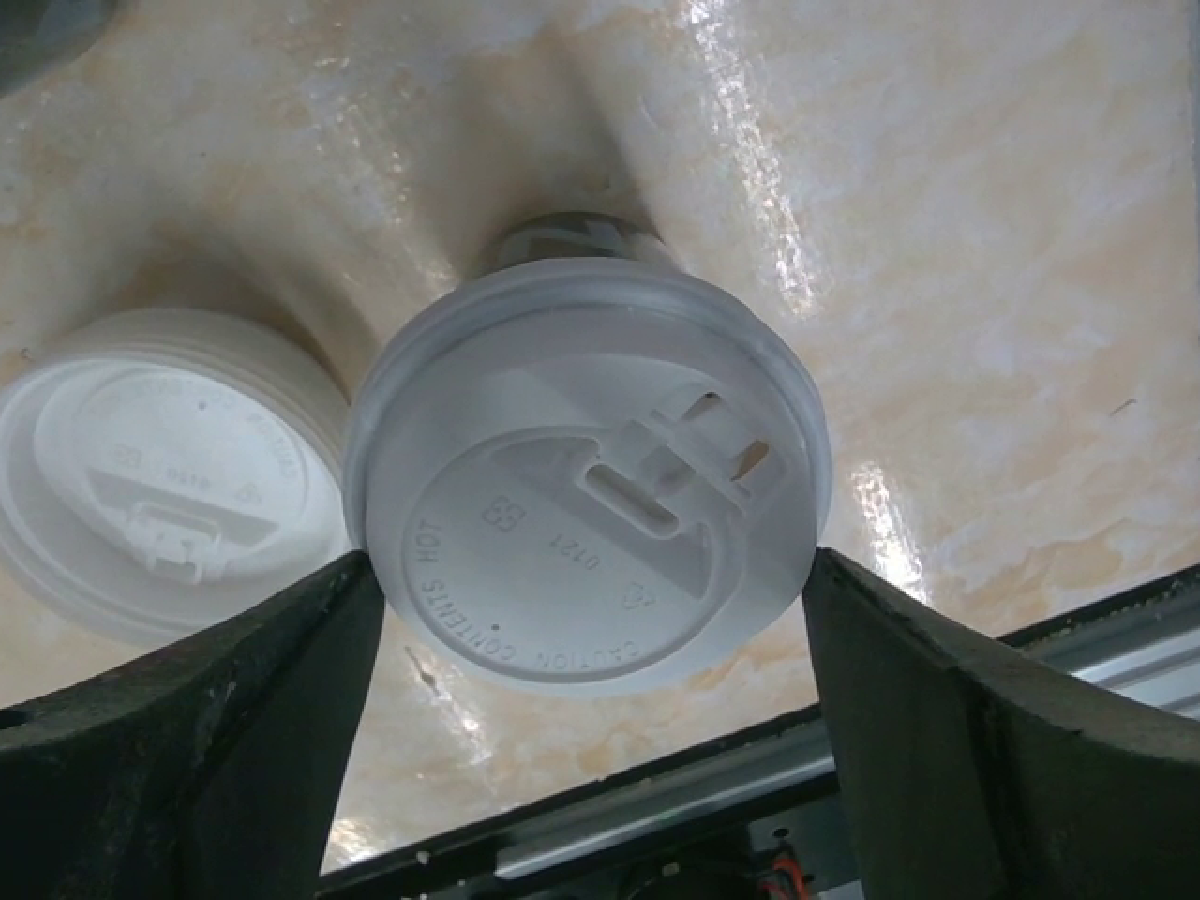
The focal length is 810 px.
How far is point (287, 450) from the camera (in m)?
0.204
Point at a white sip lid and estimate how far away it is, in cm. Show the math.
Position in the image: (152, 492)
Edges: (1, 561), (327, 376)
Size in the image = √((327 − 1)² + (561 − 376)²) = 375 px
True size ≈ 9.4 cm
Distance from the camera = focal length × true size ÷ size in the image = 810 × 9.4 ÷ 375 = 20.3 cm
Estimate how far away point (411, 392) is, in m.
0.126
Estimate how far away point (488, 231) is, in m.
0.215
